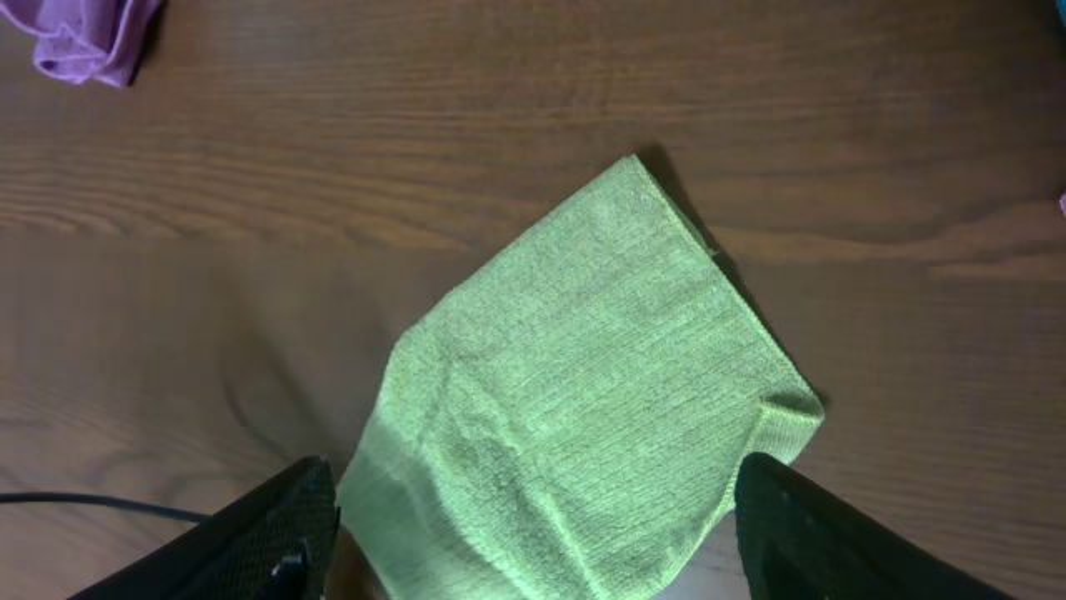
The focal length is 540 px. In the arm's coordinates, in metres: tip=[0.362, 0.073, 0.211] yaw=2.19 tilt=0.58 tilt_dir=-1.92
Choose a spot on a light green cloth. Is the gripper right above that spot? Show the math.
Light green cloth: at (593, 380)
Where the gripper would land: (668, 375)
Gap right in the picture ≈ -0.043 m
Gap up in the picture ≈ -0.005 m
Picture right, in the arm's axes = (cos(yaw), sin(yaw)) = (cos(2.19), sin(2.19)) = (-0.580, 0.814)
Picture up, in the arm's axes = (-sin(yaw), cos(yaw)) = (-0.814, -0.580)
Move = gap right * picture right + gap up * picture up = -0.043 * (-0.580, 0.814) + (-0.005) * (-0.814, -0.580) = (0.029, -0.032) m
Target = tip + move = (0.362, 0.073) + (0.029, -0.032) = (0.391, 0.041) m
Length of the move = sqrt(0.029^2 + (-0.032)^2) = 0.043 m
Lined up (within 0.02 m)? 0.043 >= 0.02, so no
